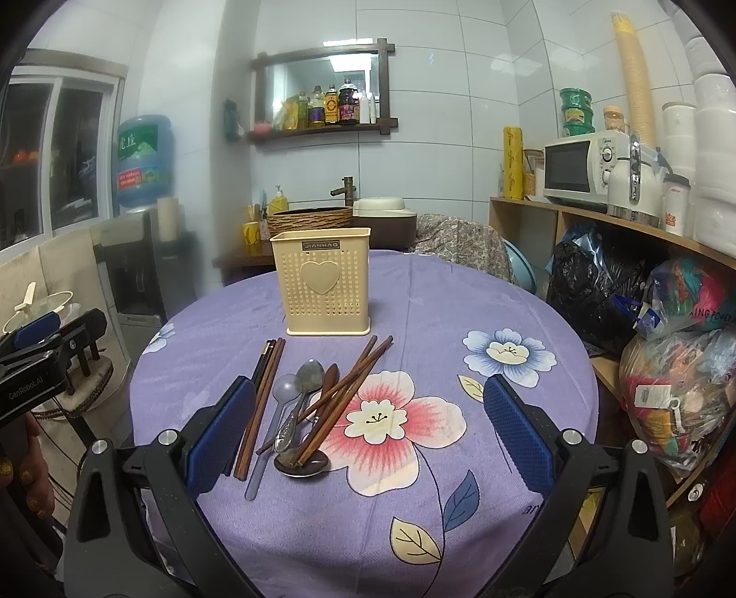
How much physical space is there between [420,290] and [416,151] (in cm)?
101.6

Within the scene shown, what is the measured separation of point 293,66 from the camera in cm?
112.6

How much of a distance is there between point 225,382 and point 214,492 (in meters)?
0.166

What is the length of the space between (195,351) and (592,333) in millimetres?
939

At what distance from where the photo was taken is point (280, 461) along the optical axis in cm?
20.4

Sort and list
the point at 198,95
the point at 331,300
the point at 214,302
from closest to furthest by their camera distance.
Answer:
1. the point at 331,300
2. the point at 214,302
3. the point at 198,95

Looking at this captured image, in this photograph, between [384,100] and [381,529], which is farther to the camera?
[384,100]

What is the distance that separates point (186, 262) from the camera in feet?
3.487

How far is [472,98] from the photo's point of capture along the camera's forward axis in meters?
1.168

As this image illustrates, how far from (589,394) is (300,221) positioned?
3.314ft

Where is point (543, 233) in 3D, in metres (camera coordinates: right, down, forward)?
(0.838, -0.302, 1.152)

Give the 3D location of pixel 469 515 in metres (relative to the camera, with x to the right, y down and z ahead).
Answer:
(0.078, 0.169, 0.159)

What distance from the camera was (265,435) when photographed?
0.813 ft

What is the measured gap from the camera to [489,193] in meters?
1.357

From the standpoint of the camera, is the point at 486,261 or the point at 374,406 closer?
the point at 374,406

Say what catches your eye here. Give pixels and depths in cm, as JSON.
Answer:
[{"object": "utensils", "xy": [314, 407], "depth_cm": 28.0}, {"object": "bench", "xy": [529, 295], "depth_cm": 55.3}, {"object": "spoons", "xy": [295, 391], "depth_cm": 30.1}, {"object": "cream holder", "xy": [324, 281], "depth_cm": 40.3}]

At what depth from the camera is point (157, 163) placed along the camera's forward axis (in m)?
0.810

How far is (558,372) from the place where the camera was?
309 millimetres
